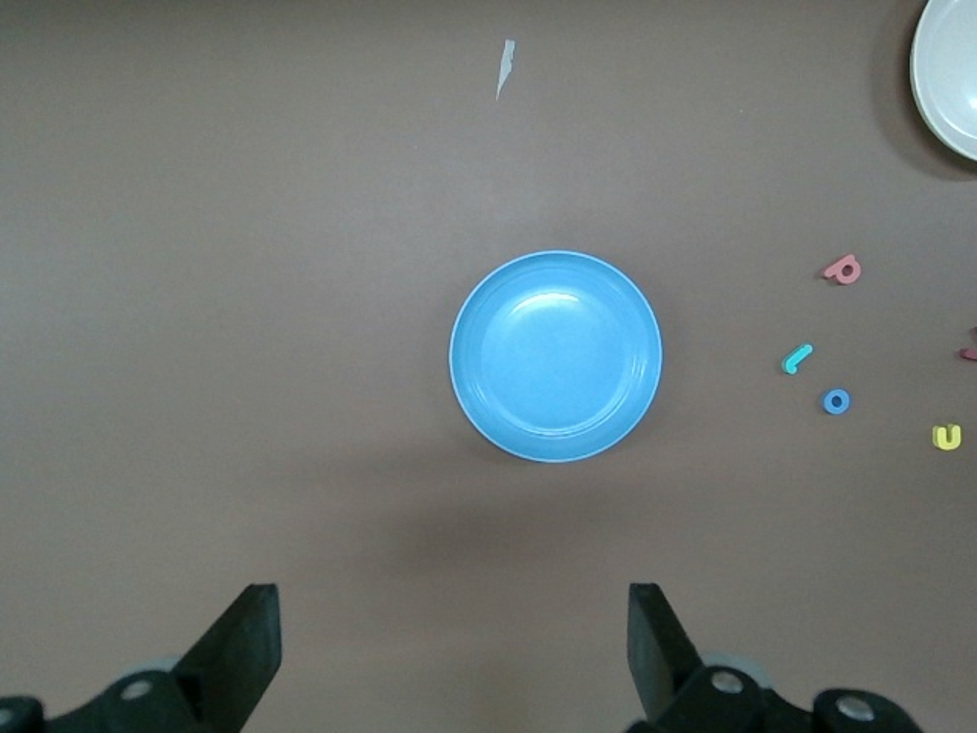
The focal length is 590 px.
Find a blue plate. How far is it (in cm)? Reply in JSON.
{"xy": [554, 359], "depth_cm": 56.8}
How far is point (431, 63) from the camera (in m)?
0.544
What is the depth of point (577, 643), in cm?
60.3
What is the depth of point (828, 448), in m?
0.586
